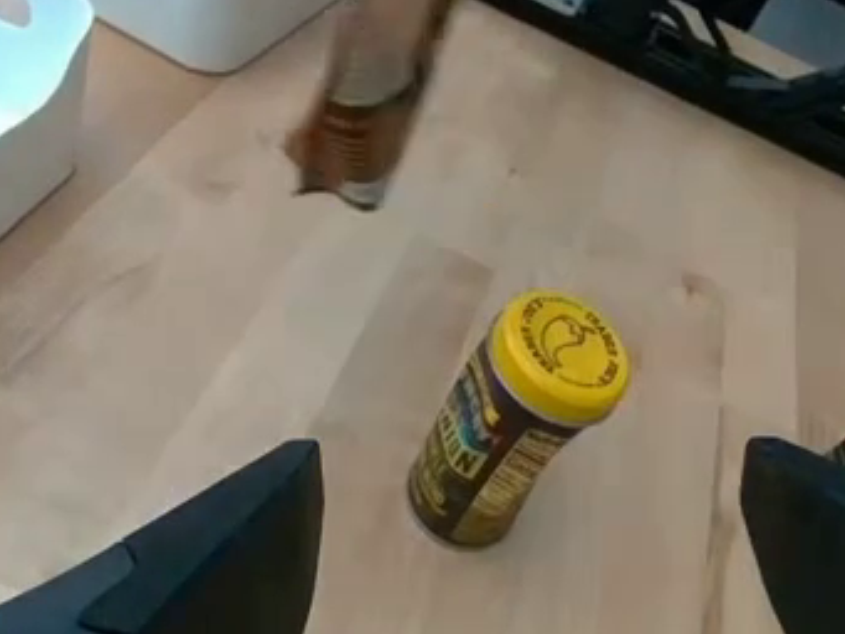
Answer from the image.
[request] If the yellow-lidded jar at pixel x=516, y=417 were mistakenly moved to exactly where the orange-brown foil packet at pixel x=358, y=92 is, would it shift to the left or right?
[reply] left
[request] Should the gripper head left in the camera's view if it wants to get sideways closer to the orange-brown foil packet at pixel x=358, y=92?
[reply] yes
